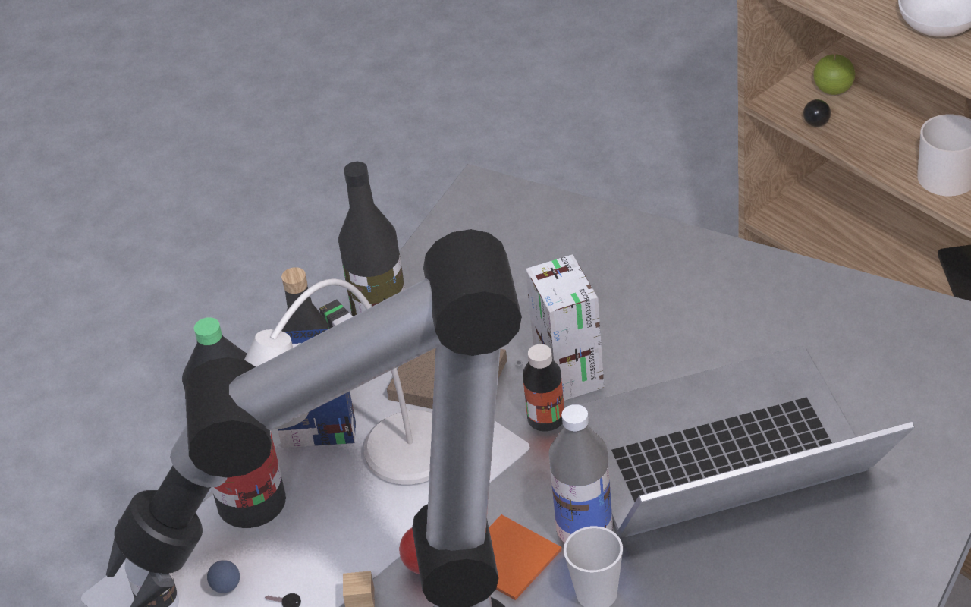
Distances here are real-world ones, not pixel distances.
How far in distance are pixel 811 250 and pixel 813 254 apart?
0.45 inches

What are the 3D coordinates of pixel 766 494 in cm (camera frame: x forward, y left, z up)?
(250.7, -34.3, -23.3)

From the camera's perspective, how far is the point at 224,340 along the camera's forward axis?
240.4 centimetres

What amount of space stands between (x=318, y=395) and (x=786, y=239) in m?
1.475

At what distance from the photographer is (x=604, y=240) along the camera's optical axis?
2.896 metres

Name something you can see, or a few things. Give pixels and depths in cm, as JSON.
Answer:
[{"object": "key", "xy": [286, 600], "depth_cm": 247.4}, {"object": "cup", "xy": [594, 564], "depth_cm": 244.5}]

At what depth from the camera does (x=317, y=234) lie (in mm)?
4252

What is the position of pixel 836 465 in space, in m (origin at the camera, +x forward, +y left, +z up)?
(2.448, -0.419, -0.193)

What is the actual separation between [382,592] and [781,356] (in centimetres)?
61.9

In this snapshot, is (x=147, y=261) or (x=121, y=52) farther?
(x=121, y=52)

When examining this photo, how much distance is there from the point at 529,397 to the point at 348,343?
60.4 cm

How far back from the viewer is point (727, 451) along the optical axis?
257.3 cm

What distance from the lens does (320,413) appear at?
2.614m

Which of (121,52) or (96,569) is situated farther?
(121,52)

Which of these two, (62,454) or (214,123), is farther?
(214,123)

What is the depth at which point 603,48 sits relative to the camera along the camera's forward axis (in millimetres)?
4623

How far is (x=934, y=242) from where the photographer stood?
131.33 inches

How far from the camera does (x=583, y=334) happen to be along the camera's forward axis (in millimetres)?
2609
